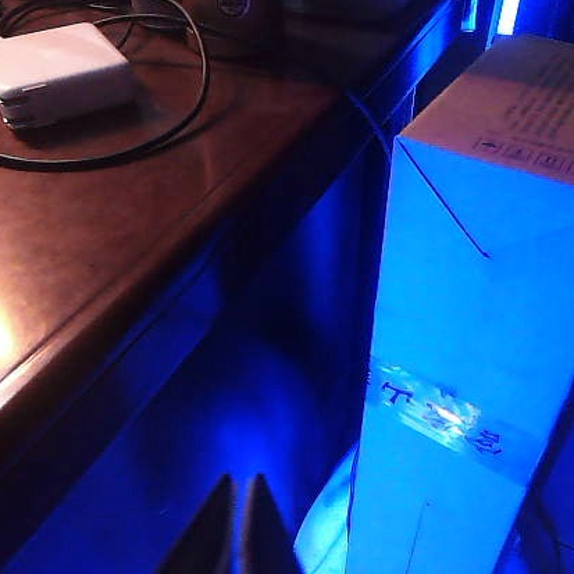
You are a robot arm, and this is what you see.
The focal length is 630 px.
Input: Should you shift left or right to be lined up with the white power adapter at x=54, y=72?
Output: That's left.
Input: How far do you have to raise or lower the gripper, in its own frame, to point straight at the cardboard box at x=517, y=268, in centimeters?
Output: Move the gripper 9.5 centimeters down.
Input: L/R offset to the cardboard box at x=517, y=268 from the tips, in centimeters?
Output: Looks like 11.2 centimeters right.
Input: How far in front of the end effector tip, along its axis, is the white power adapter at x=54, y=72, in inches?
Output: 12.2 inches forward.
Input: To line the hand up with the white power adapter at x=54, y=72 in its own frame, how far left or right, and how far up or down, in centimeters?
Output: It's 14.5 centimeters left and 3.2 centimeters down.
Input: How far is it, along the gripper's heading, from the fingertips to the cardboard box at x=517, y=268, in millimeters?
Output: The cardboard box at x=517, y=268: 200 millimeters.
